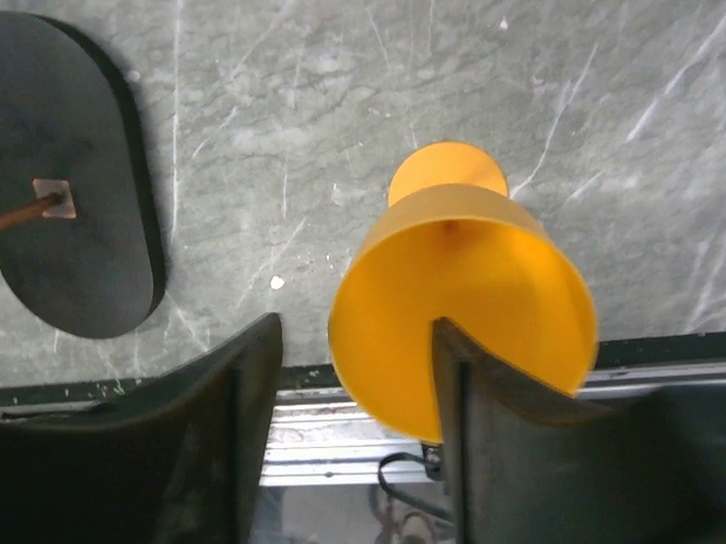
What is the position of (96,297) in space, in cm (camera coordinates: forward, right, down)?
(34.2, -19.6, 1.9)

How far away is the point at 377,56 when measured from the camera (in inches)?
10.35

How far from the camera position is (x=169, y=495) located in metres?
0.071

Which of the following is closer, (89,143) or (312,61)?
(312,61)

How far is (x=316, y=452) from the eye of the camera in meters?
0.396

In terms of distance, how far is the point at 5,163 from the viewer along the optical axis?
305mm

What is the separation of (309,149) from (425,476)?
0.284m

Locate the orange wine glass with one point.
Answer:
(460, 294)

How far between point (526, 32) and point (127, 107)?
9.44 inches

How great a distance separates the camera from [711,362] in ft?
1.041

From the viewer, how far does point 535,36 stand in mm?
248

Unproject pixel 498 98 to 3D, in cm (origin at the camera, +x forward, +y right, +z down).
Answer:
(26.3, 7.9, -10.1)

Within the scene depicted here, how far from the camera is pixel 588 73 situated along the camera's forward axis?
0.825ft

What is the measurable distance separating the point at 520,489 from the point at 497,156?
242 millimetres

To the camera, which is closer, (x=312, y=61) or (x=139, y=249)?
(x=312, y=61)

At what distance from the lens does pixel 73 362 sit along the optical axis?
1.292 feet

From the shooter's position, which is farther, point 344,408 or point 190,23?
point 344,408

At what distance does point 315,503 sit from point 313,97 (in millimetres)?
344
